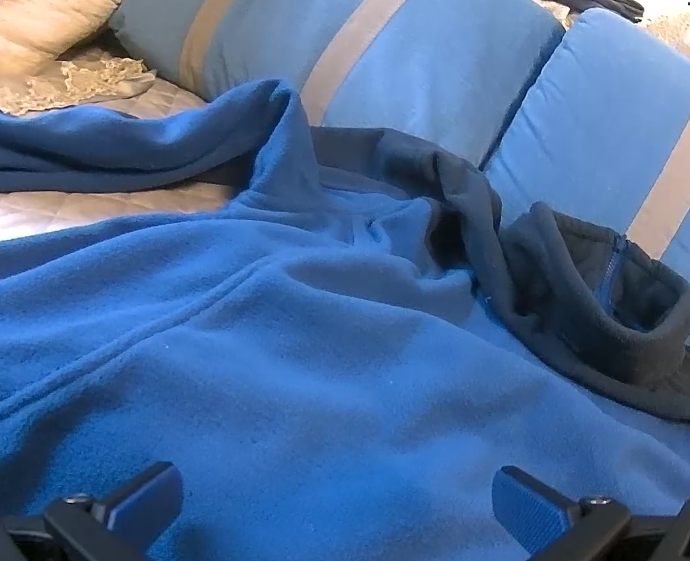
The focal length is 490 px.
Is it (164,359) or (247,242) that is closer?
(164,359)

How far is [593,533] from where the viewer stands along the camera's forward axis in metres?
0.071

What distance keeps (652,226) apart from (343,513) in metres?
0.418

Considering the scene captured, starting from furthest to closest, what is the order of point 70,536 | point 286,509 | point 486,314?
point 486,314 > point 286,509 > point 70,536

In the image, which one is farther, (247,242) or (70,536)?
(247,242)

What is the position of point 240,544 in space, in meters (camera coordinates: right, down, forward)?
(-0.035, 0.086, 0.143)

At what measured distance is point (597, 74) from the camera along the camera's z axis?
0.452 metres

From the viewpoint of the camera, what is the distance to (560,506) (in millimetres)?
88

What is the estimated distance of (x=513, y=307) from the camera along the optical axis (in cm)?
36.4

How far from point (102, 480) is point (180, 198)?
260mm

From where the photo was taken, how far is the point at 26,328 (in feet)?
0.603

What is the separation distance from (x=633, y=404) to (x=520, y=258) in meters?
0.143

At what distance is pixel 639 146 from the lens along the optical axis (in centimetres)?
42.6

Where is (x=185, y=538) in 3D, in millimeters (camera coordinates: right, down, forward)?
(-52, 82, 137)

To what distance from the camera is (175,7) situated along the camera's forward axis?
1.987 ft

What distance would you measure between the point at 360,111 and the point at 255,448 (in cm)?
44.6

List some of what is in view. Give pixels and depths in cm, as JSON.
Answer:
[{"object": "blue fleece jacket", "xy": [277, 380], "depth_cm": 20.9}, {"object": "rolled cream duvet", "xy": [13, 17], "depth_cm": 49.6}]

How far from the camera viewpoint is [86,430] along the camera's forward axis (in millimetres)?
152
